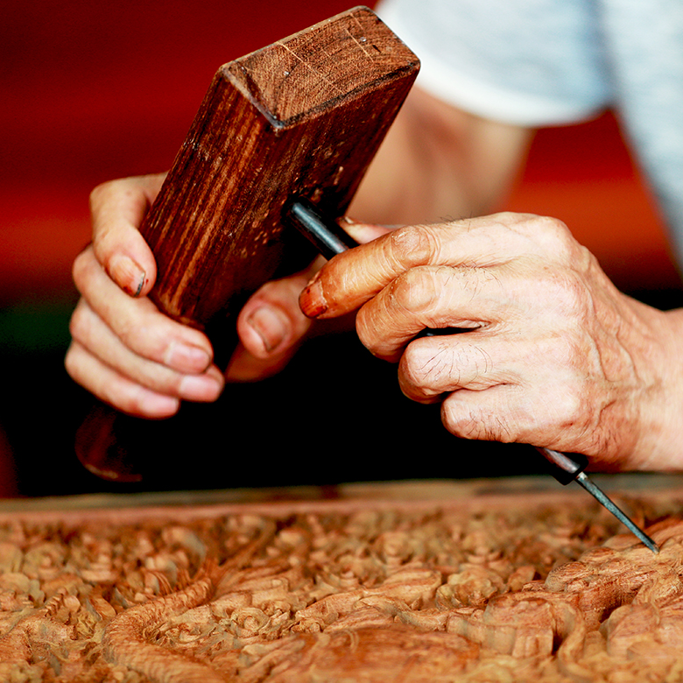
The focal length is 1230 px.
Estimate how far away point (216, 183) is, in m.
0.476
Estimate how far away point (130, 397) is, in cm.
57.2
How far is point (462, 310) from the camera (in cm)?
47.0
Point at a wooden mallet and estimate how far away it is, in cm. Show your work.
Pixel: (251, 184)
Edges: (83, 461), (369, 11)
Span in the image = sqrt((369 - 83)**2 + (461 - 11)**2) = 533 px
True span ~ 21.0 cm
Depth = focal length * true span / span in the image = 1230 * 21.0 / 533 = 48.5 cm
